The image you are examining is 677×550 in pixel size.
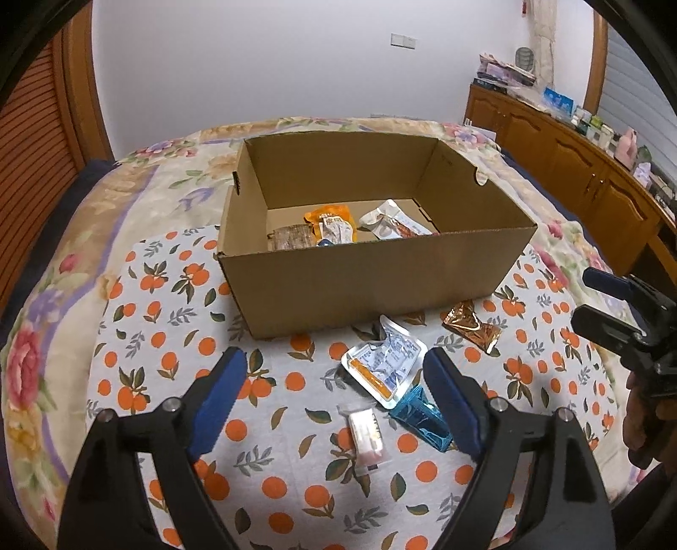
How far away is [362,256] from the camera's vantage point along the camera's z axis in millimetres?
185

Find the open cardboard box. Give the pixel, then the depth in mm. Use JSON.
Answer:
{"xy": [372, 271], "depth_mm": 203}

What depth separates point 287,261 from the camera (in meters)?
0.173

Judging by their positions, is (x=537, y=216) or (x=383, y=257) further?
(x=537, y=216)

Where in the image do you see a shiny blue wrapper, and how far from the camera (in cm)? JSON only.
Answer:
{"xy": [421, 417], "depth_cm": 19.9}

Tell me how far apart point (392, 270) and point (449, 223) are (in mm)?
211

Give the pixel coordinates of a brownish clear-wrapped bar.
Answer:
(292, 239)

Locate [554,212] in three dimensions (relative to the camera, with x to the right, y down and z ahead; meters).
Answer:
(0.663, -0.208, 0.561)

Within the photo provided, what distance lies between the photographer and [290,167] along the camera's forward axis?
1.156 ft

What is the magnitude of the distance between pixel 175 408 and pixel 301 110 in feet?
5.697

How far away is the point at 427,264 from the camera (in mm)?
213

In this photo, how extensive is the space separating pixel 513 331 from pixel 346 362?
0.222 metres

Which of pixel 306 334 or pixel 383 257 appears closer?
pixel 383 257

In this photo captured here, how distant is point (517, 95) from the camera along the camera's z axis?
99.2cm

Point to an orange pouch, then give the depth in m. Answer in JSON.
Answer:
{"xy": [328, 214], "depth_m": 0.369}

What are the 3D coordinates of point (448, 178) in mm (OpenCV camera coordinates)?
(171, -156, 350)

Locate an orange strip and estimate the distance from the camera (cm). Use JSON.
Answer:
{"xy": [372, 378], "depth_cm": 22.3}

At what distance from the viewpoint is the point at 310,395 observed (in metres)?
0.222

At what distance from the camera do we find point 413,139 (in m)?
0.354

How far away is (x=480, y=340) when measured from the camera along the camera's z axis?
25.9cm

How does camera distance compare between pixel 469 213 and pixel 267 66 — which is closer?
pixel 469 213

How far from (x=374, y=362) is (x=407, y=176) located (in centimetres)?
31.7
